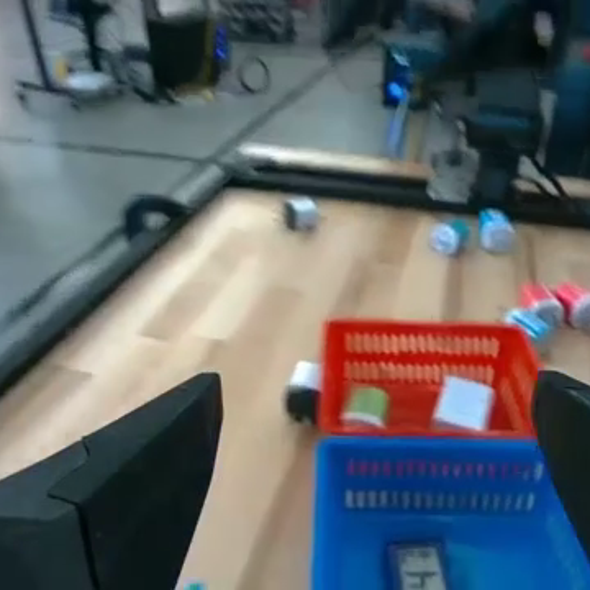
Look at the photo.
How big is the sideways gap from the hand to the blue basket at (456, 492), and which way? To line the gripper up with the blue basket, it needs to move 2.6 inches right.
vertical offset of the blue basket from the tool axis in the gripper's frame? The up/down move of the end effector in its own frame that lines it up with the blue basket is 6.5 inches down.
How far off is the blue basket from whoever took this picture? Relative to the camera, the blue basket sits at a depth of 12.8 inches.
